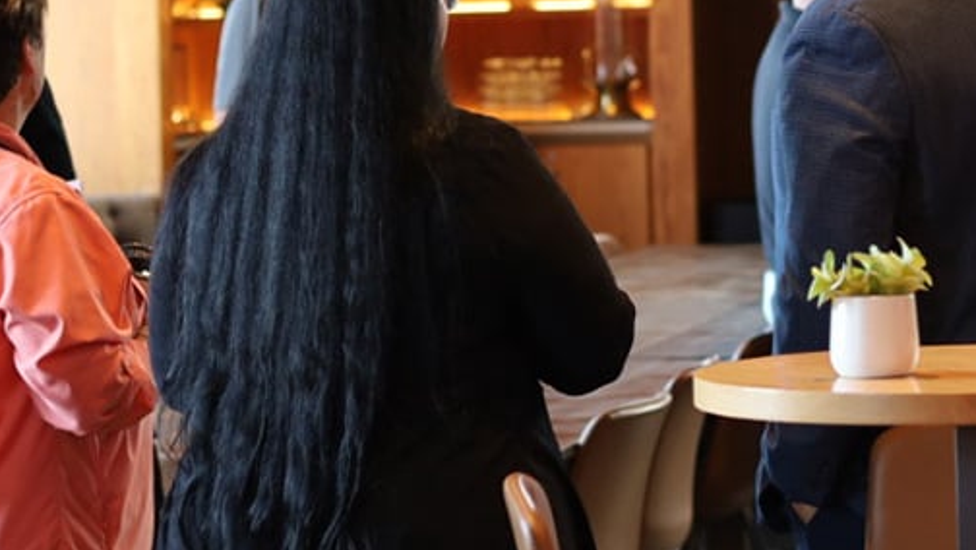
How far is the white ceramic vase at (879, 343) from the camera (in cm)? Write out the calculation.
Edge pixels: (829, 337), (919, 337)
True span ~ 9.0 cm
Apparent span = 919 - 829 = 90 px
Focal length ~ 2860 px
Depth = focal length * true span / apparent span = 2860 * 9.0 / 90 = 286.0 cm
